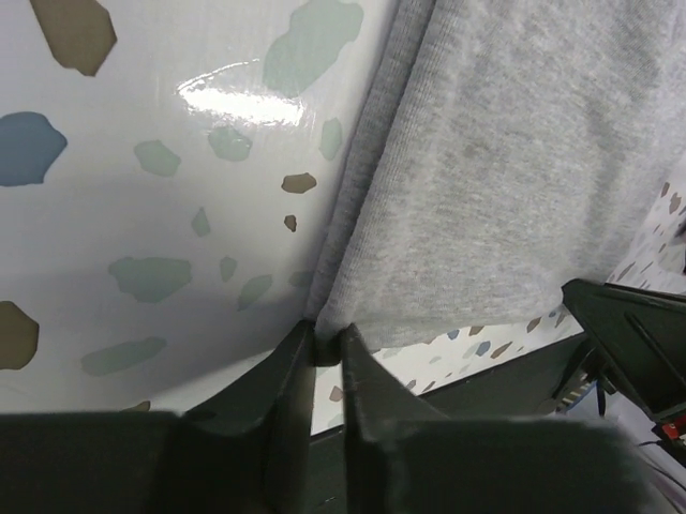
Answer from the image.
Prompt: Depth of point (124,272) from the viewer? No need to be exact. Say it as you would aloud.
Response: ten centimetres

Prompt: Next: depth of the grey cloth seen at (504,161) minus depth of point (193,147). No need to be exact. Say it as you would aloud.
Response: five centimetres

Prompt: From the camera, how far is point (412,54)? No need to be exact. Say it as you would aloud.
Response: ten centimetres

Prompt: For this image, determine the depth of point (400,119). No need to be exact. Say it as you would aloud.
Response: eleven centimetres

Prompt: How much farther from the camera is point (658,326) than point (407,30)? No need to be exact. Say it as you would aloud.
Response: twelve centimetres

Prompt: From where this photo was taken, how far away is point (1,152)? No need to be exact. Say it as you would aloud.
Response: seven centimetres

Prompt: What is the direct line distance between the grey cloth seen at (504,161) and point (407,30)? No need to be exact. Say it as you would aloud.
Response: six centimetres

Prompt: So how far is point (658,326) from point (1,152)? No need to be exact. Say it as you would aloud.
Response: twenty-eight centimetres

